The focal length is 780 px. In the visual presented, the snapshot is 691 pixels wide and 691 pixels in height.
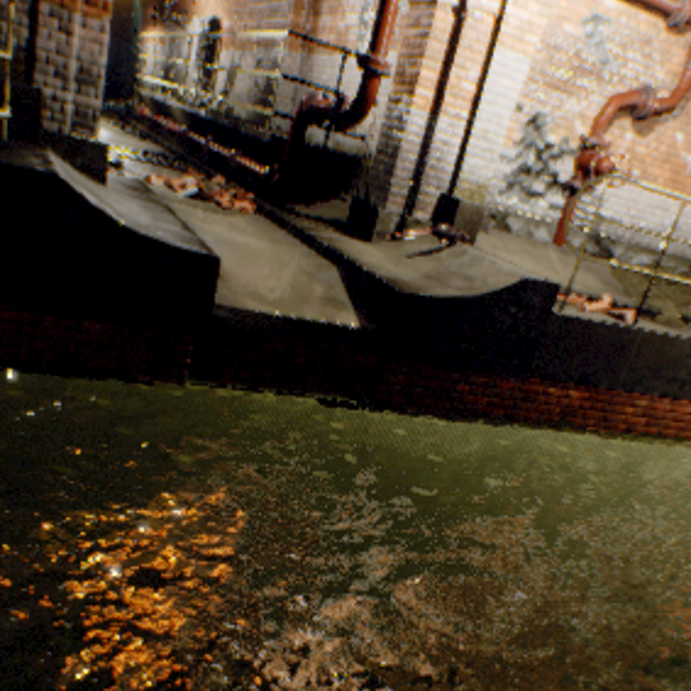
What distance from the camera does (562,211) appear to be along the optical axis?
10.3 m

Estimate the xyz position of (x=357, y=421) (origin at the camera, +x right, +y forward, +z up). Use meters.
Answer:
(0.11, 7.83, -0.80)

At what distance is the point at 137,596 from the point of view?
7.31m

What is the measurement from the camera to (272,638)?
8298 mm

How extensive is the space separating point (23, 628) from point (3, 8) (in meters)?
5.48

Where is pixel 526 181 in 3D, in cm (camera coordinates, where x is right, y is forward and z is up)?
(218, 1008, 186)

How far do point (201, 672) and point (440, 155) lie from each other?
630 centimetres

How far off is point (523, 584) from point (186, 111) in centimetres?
1181

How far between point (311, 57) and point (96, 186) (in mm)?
7764

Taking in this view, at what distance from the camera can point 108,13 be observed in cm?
802

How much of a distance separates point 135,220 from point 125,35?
104ft

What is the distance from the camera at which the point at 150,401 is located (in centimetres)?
625

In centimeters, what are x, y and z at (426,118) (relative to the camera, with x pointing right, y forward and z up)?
(89, 945, 241)

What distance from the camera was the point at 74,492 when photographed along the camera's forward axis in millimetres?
6777

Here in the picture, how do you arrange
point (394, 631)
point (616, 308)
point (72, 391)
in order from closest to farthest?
point (72, 391)
point (394, 631)
point (616, 308)

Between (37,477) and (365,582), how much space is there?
11.8ft

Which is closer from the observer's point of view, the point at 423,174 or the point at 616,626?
the point at 423,174

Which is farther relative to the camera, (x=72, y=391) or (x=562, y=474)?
(x=562, y=474)

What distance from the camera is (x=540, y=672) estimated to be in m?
9.49

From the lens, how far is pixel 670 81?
1039 centimetres

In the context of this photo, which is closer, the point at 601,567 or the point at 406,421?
the point at 406,421

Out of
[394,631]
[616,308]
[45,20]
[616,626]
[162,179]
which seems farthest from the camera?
[162,179]

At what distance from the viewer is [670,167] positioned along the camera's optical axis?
1079cm
